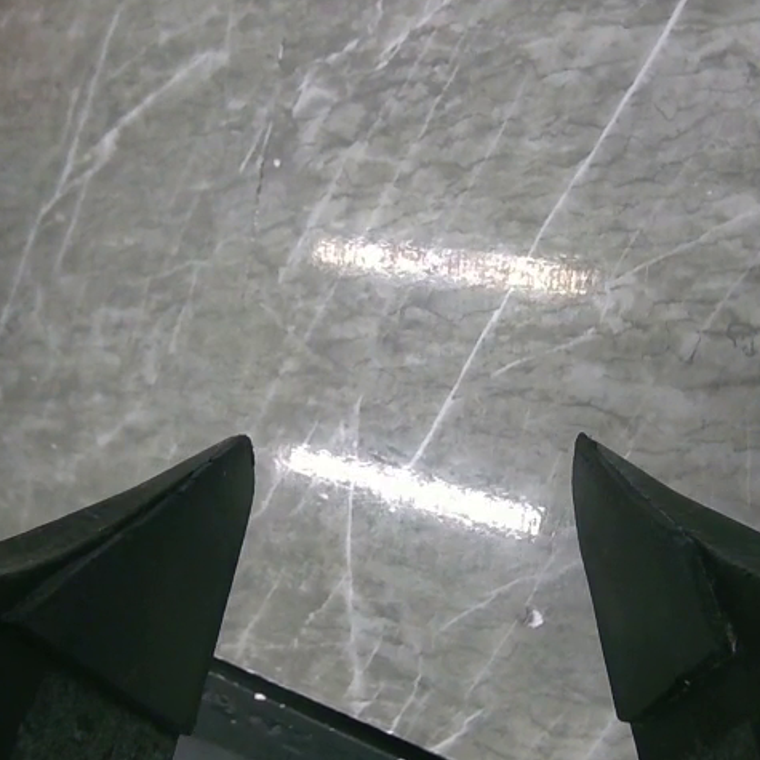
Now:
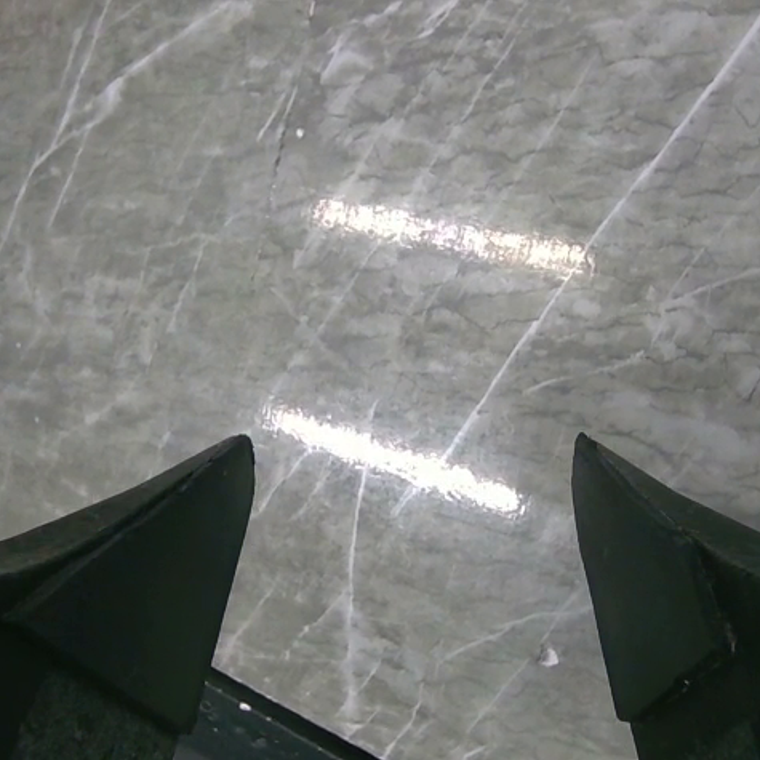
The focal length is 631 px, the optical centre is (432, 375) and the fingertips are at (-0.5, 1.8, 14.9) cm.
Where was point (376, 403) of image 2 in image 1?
[360, 398]
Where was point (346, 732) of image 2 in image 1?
[355, 710]
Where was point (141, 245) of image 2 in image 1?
[141, 276]
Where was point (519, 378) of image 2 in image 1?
[486, 363]
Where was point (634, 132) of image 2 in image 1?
[569, 134]
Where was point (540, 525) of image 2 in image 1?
[516, 495]
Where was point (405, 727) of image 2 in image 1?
[408, 699]
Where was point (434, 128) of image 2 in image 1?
[395, 147]
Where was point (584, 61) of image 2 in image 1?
[521, 77]
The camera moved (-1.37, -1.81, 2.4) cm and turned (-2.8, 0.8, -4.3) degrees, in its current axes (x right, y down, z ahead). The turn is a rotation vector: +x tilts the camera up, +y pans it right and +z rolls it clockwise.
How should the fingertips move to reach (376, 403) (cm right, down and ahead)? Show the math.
In image 1: (360, 398)
Lens distortion: small
Corrected for the turn = (360, 398) rotated by (2.8, -0.8, 4.3) degrees = (351, 361)
Shift in y = 361 − 403 = -42 px
Pixels from centre = 361 − 375 = -14 px
Depth = (focal length × move down − pixels from centre × move ahead) ÷ shift = (631 × (-1.81) − (-14) × 2.4) ÷ (-42) = (-1142.11 − (-33.6)) ÷ (-42) = -1108.51 ÷ (-42) = 26.4 cm
Right of the camera = (x − centre x) × depth ÷ focal length = (376 − 432) × 26.4 ÷ 631 = -2.3 cm
Down from the camera = (y − centre y) × depth ÷ focal length = (403 − 375) × 26.4 ÷ 631 = 1.2 cm
From the fingertips = (right, down, depth) − fingertips = (-2.3, 1.2, 26.4) − (-0.5, 1.8, 14.9) = (-1.8, -0.6, 11.5) cm
Between the fingers? no
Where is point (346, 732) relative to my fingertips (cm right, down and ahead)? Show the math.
In image 1: (355, 710)
Lens distortion: small
Corrected for the turn = (355, 710) rotated by (2.8, -0.8, 4.3) degrees = (325, 665)
Shift in y = 665 − 732 = -67 px
Pixels from centre = 665 − 375 = 290 px
Depth = (focal length × move down − pixels from centre × move ahead) ÷ shift = (631 × (-1.81) − 290 × 2.4) ÷ (-67) = (-1142.11 − 696) ÷ (-67) = -1838.11 ÷ (-67) = 27.4 cm
Right of the camera ≈ -3.8 cm
Down from the camera ≈ 15.6 cm
From the fingertips = (right, down, depth) − fingertips = (-3.8, 15.6, 27.4) − (-0.5, 1.8, 14.9) = (-3.3, 13.8, 12.5) cm
Between the fingers? no
